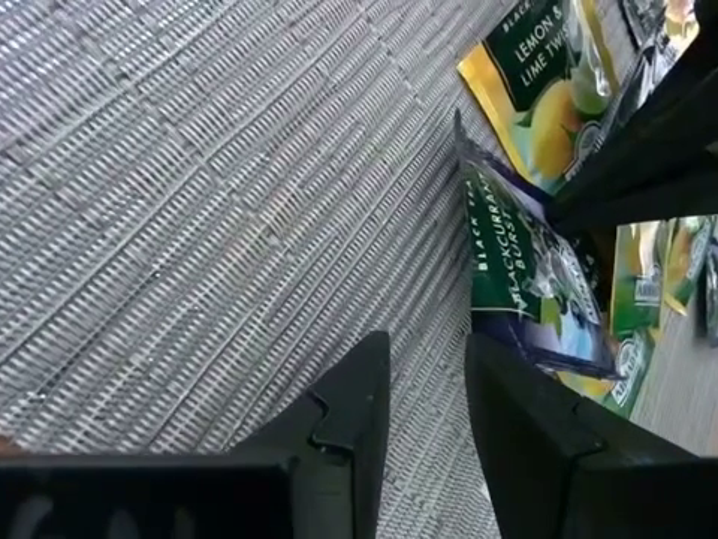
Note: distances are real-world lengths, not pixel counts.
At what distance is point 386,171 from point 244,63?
37mm

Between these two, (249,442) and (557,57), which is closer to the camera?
(249,442)

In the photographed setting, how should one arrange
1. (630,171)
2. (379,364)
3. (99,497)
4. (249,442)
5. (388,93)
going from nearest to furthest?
(99,497) < (249,442) < (379,364) < (388,93) < (630,171)

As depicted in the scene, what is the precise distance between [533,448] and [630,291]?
0.423 feet

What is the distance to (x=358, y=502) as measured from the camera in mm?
60

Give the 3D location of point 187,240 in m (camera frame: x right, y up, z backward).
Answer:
(-0.029, 0.005, -0.083)

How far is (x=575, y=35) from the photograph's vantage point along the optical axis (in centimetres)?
16.1

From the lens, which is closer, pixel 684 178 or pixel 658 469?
pixel 658 469

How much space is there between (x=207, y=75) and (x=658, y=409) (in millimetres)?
235

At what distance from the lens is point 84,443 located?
0.074m

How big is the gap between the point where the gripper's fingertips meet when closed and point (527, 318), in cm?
3.4

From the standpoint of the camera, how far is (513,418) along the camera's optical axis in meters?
0.075

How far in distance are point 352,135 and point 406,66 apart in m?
0.026

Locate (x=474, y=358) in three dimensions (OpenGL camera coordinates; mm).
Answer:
(23, -18, -94)

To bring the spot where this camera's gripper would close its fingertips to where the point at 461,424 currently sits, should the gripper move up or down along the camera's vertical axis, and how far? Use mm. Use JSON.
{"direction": "down", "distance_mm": 21}

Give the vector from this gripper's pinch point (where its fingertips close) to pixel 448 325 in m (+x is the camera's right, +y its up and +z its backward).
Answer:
(0.005, 0.006, -0.015)

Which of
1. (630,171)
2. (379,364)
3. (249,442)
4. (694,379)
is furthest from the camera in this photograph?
(694,379)

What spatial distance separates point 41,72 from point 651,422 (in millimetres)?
246

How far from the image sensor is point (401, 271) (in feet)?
0.372

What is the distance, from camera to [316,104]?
9.9 centimetres

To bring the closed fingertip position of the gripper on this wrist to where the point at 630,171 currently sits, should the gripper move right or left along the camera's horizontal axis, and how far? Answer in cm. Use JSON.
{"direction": "right", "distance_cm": 6.1}

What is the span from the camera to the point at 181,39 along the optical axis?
0.272 ft

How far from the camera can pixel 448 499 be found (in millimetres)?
123

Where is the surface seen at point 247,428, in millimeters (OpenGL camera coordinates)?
(-20, -29, -89)

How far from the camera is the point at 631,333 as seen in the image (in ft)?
0.583

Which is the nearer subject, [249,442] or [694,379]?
[249,442]

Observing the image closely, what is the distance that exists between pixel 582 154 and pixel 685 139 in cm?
3.9
